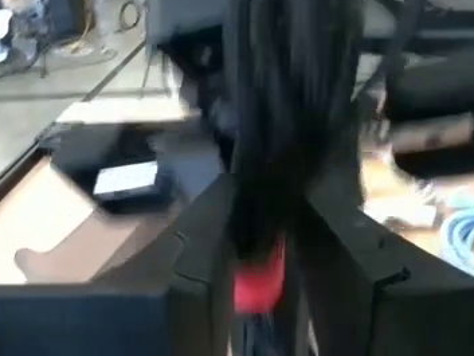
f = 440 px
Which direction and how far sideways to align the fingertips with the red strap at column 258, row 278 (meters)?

0.001 to the left

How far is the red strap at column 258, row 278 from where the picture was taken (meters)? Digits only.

0.120

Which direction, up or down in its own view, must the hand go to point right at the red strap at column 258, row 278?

down

